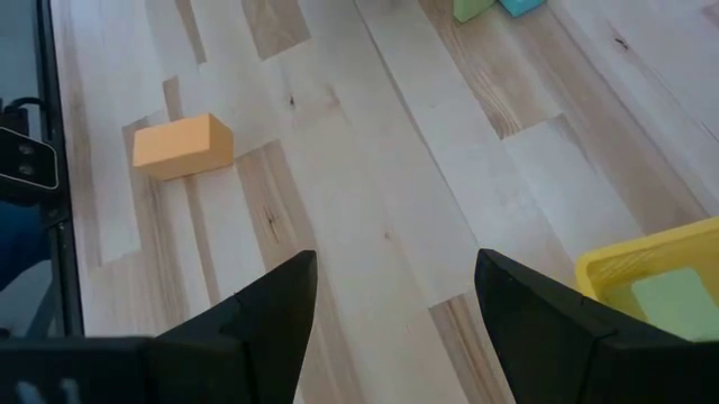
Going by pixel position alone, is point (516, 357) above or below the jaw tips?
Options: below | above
below

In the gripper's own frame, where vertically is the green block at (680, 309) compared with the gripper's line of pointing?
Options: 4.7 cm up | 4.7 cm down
4.7 cm down

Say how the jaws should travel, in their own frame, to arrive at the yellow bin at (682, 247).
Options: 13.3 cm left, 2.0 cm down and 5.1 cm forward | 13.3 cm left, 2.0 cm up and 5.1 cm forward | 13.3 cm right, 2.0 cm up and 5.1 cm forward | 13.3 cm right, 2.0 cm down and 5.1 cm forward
13.3 cm right, 2.0 cm down and 5.1 cm forward

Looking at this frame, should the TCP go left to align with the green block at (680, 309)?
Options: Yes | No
No

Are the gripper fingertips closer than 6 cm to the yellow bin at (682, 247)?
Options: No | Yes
No

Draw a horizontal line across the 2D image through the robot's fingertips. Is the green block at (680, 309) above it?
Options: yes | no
no

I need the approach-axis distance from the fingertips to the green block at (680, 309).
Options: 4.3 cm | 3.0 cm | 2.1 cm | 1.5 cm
4.3 cm

